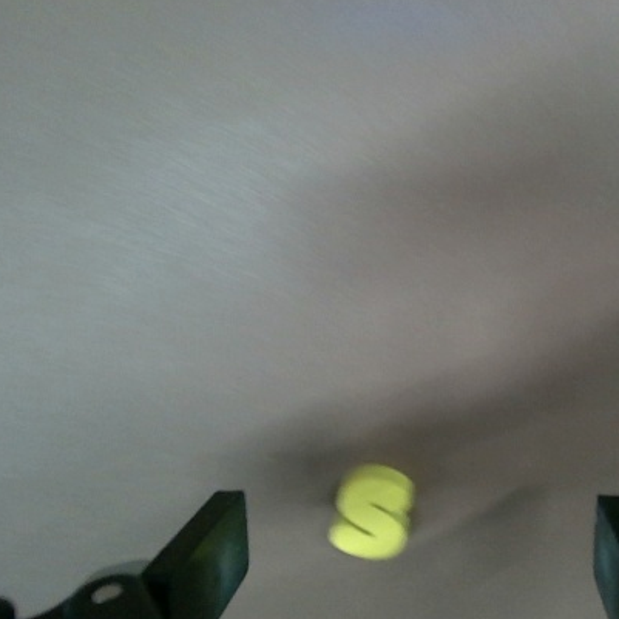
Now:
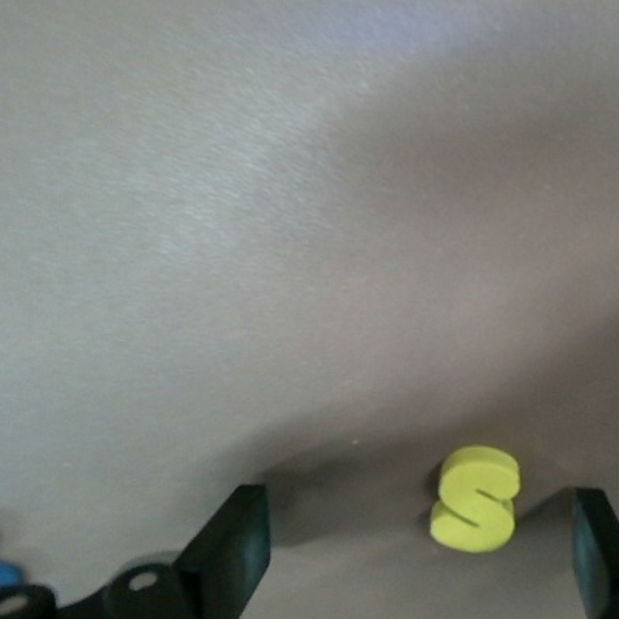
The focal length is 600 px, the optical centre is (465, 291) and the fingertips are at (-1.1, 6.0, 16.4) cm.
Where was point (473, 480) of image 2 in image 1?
[369, 495]
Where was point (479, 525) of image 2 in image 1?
[374, 535]
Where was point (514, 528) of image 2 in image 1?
[409, 538]
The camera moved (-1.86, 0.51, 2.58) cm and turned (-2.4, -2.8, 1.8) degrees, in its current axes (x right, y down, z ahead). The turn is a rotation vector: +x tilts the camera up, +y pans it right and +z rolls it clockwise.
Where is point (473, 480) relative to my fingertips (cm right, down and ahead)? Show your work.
Match in image 1: (369, 495)
Lens distortion: small
With the camera's turn undone = (369, 495) rotated by (2.4, 2.8, -1.8) degrees = (406, 469)
Disparity in x = 406 − 473 = -67 px
Pixels from centre = 406 − 465 = -59 px
Depth = (focal length × move right − pixels from centre × move ahead) ÷ disparity = (600 × (-1.86) − (-59) × 2.58) ÷ (-67) = (-1116 − (-152.22)) ÷ (-67) = -963.78 ÷ (-67) = 14.4 cm
Right of the camera = (x − centre x) × depth ÷ focal length = (473 − 465) × 14.4 ÷ 600 = 0.2 cm
Down from the camera = (y − centre y) × depth ÷ focal length = (480 − 291) × 14.4 ÷ 600 = 4.5 cm
Offset = (right, down, depth) − fingertips = (0.2, 4.5, 14.4) − (-1.1, 6.0, 16.4) = (1.3, -1.5, -2.0) cm
Between the fingers? maybe
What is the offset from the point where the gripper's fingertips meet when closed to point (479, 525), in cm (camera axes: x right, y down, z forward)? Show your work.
Match in image 1: (374, 535)
Lens distortion: small
With the camera's turn undone = (374, 535) rotated by (2.4, 2.8, -1.8) degrees = (412, 507)
Disparity in x = 412 − 479 = -67 px
Pixels from centre = 412 − 465 = -53 px
Depth = (focal length × move right − pixels from centre × move ahead) ÷ disparity = (600 × (-1.86) − (-53) × 2.58) ÷ (-67) = (-1116 − (-136.74)) ÷ (-67) = -979.26 ÷ (-67) = 14.6 cm
Right of the camera = (x − centre x) × depth ÷ focal length = (479 − 465) × 14.6 ÷ 600 = 0.3 cm
Down from the camera = (y − centre y) × depth ÷ focal length = (525 − 291) × 14.6 ÷ 600 = 5.7 cm
Offset = (right, down, depth) − fingertips = (0.3, 5.7, 14.6) − (-1.1, 6.0, 16.4) = (1.4, -0.3, -1.8) cm
Between the fingers? yes
